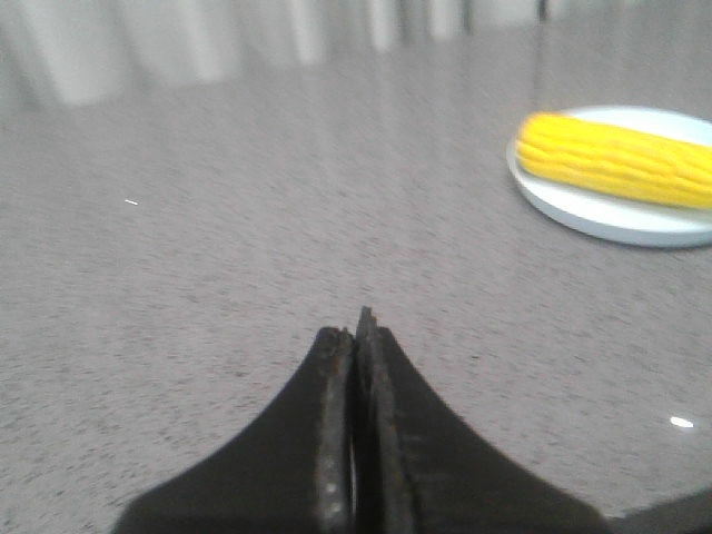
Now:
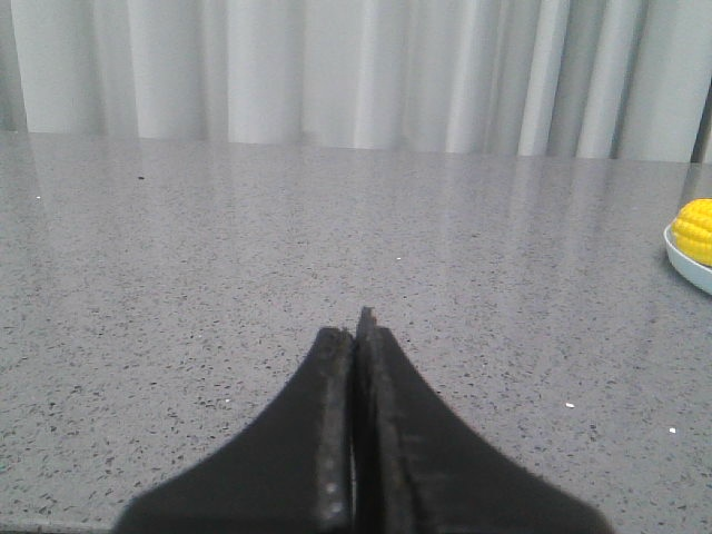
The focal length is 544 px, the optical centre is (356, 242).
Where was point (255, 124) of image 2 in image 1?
[85, 78]
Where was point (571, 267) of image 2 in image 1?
[433, 213]
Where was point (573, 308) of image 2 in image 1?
[437, 270]
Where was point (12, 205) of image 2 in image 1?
out of view
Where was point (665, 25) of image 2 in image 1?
out of view
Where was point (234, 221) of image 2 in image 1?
[92, 236]
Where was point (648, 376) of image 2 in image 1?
[501, 338]
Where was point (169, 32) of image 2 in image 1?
out of view
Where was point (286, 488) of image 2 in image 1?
on the gripper
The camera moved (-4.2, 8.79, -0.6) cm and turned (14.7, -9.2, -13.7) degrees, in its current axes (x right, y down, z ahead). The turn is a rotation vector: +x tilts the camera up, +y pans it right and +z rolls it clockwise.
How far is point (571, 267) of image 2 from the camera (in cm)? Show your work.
Same point in image 1: (433, 213)
Lens distortion: small
With the camera's turn undone = (433, 213) rotated by (-14.7, 9.2, 13.7) degrees = (515, 386)
Shift in y = 386 - 267 = 119 px
Pixels from centre = 386 - 242 = 144 px
Depth = (focal length · move down - pixels from centre · move ahead) / shift = (544 · 8.79 - 144 · (-0.6)) / 119 = (4781.76 - (-86.4)) / 119 = 4868.16 / 119 = 40.9 cm
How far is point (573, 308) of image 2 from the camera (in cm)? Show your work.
Same point in image 1: (437, 270)
Lens distortion: small
With the camera's turn undone = (437, 270) rotated by (-14.7, 9.2, 13.7) degrees = (508, 450)
Shift in y = 450 - 308 = 142 px
Pixels from centre = 450 - 242 = 208 px
Depth = (focal length · move down - pixels from centre · move ahead) / shift = (544 · 8.79 - 208 · (-0.6)) / 142 = (4781.76 - (-124.8)) / 142 = 4906.56 / 142 = 34.6 cm
